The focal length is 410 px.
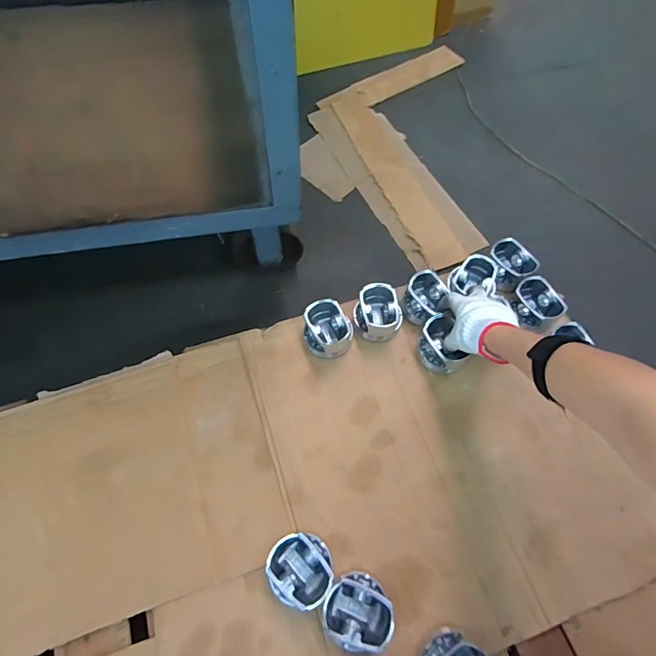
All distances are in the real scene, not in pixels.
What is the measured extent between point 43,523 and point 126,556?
12.4 centimetres

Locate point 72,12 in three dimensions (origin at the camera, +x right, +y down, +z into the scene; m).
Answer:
(-0.532, -0.657, 0.863)

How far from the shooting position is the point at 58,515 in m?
0.544

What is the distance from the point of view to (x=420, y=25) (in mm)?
1163

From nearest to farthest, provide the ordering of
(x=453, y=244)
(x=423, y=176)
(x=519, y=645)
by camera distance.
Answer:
(x=519, y=645) < (x=453, y=244) < (x=423, y=176)

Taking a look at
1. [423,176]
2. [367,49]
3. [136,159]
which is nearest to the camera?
[136,159]

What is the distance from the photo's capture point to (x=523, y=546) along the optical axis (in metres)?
0.517

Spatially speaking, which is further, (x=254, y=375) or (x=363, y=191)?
(x=363, y=191)

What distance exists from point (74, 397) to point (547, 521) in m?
0.671

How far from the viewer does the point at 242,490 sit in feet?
1.784

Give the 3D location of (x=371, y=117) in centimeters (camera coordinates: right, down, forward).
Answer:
(10.9, -52.9, 104.1)

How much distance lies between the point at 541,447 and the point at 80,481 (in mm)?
631

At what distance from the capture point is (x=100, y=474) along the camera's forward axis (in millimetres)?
564

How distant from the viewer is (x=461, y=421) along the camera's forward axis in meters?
0.586

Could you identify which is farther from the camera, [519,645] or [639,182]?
[639,182]

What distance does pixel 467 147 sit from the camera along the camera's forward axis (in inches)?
41.00

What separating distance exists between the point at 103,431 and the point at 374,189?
28.41 inches

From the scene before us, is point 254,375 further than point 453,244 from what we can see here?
No

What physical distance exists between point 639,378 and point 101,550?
610mm

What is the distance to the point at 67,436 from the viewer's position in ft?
1.915

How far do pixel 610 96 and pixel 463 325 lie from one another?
0.900 m

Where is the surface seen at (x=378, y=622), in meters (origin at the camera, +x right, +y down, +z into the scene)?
(0.058, 0.336, 0.473)

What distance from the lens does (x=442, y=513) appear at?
535 mm
